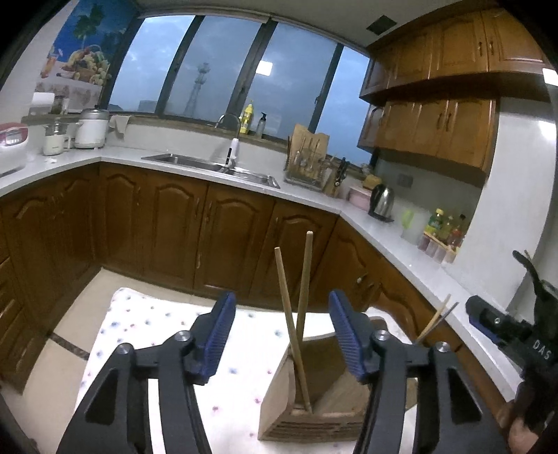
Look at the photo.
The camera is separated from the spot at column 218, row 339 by 8.1 centimetres.
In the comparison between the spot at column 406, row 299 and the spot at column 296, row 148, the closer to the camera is the spot at column 406, row 299.
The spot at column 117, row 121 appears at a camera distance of 118.0 centimetres.
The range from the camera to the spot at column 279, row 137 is 150.0 centimetres.
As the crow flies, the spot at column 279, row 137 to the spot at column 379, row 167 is 88.6 centimetres.
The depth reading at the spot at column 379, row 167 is 169.5 centimetres.
